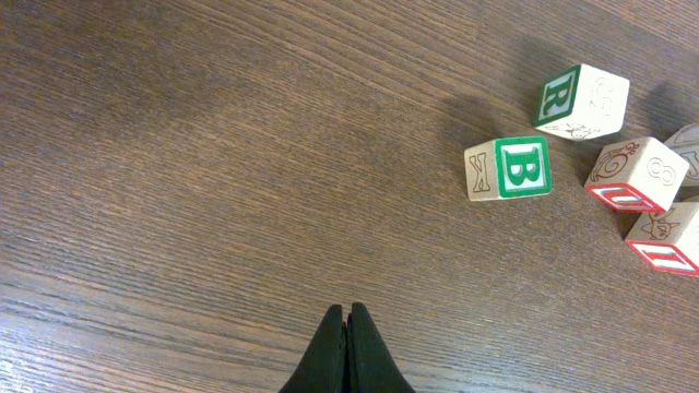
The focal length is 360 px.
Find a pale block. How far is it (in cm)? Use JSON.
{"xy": [639, 169], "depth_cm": 18.8}
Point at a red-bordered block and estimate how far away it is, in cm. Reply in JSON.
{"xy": [617, 194], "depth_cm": 20.2}
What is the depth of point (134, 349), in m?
0.170
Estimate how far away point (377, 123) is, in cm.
19.7
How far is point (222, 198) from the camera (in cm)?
18.1
